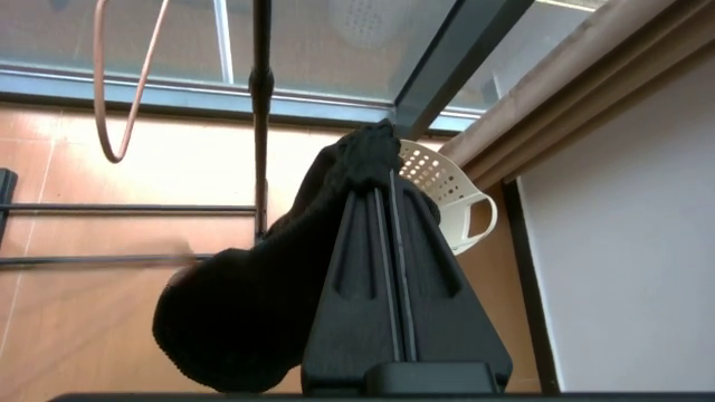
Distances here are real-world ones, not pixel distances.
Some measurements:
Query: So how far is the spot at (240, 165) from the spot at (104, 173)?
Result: 16.4 in.
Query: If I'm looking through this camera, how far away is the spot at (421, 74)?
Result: 46.3 in.
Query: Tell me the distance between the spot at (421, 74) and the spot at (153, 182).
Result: 36.8 in.
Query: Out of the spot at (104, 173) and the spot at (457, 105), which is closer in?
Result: The spot at (104, 173).
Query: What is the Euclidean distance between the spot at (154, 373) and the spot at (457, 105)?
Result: 54.7 in.
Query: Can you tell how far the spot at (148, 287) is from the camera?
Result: 41.5 in.
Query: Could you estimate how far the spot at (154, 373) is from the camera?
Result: 38.9 in.
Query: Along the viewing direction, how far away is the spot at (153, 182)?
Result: 45.2 in.
